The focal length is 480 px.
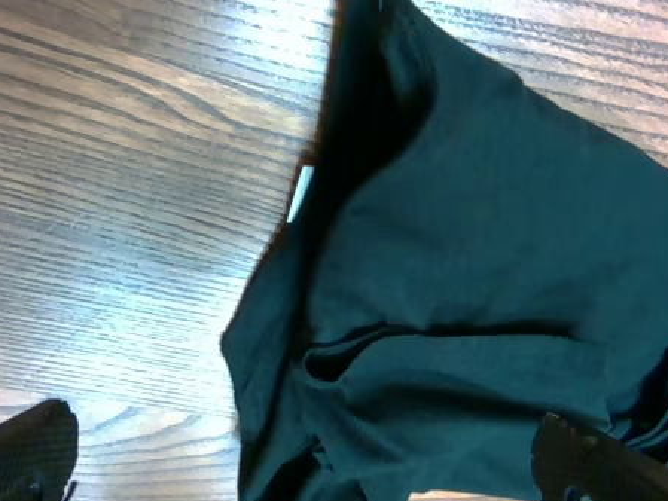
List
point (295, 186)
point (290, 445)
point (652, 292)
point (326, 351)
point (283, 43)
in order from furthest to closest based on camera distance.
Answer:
point (652, 292)
point (290, 445)
point (326, 351)
point (295, 186)
point (283, 43)

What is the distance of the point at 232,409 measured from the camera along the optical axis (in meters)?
0.248

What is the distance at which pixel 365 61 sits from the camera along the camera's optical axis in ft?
0.600

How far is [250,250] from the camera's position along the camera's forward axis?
210mm

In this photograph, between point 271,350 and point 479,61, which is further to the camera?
point 271,350

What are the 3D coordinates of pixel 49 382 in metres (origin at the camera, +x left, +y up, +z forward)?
(0.134, -0.062, 0.218)

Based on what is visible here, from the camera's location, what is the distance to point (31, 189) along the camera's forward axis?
17.9 centimetres

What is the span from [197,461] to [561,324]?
211 mm

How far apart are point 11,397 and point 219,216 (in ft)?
0.444

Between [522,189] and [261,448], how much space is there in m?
0.179

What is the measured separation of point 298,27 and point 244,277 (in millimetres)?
105

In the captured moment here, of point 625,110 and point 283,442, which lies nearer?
point 625,110

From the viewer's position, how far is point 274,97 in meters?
0.183

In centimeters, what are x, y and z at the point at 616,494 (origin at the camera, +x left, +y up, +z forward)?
(-4.2, -3.6, 7.3)

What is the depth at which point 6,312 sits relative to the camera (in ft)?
0.651

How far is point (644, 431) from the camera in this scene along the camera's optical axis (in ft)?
1.019

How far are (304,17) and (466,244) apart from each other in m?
0.120

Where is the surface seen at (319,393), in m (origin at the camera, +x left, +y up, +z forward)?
(0.007, -0.069, 0.233)

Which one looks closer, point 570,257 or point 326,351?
point 326,351

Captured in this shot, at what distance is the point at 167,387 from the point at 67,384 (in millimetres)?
46

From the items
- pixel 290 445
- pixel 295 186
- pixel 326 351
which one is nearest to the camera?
pixel 295 186

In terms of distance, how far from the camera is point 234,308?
221mm

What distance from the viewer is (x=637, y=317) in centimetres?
27.4
